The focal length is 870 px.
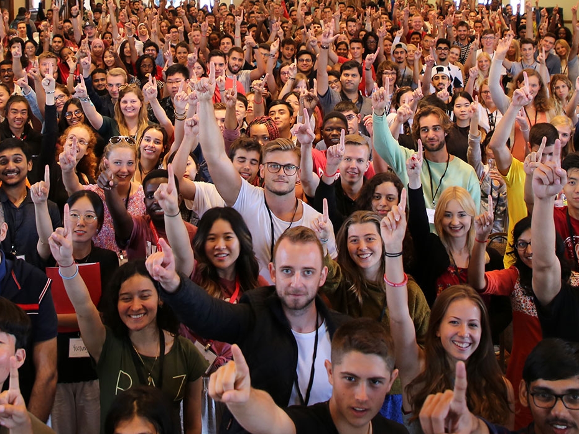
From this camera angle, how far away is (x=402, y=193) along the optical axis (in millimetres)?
3110

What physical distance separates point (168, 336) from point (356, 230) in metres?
0.82

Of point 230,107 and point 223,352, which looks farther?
point 230,107

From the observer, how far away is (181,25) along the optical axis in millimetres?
12483

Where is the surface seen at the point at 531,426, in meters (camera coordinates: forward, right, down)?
(2.44, 0.68, 0.59)

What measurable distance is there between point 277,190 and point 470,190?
1215 mm

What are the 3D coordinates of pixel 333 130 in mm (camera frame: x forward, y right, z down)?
(5112, 260, -508)

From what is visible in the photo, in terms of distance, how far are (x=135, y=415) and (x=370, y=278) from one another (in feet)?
4.00

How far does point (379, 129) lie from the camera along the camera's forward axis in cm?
468

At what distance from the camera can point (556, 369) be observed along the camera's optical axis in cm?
241

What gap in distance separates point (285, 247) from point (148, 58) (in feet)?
21.4

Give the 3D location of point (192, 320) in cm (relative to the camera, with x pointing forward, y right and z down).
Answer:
(260, -29, 31)

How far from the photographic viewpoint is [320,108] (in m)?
6.96

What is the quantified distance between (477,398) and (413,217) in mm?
1190

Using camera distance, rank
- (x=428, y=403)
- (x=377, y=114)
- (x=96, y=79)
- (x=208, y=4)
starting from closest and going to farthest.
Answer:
1. (x=428, y=403)
2. (x=377, y=114)
3. (x=96, y=79)
4. (x=208, y=4)

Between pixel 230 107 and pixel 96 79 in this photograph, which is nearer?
pixel 230 107

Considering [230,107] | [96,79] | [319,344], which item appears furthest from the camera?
[96,79]

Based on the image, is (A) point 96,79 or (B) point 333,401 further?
(A) point 96,79

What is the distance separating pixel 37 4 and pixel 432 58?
49.6ft

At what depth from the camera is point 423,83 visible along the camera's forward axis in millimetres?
7837

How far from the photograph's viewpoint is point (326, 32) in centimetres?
702

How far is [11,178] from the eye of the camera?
4172 millimetres

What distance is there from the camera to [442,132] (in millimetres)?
4713
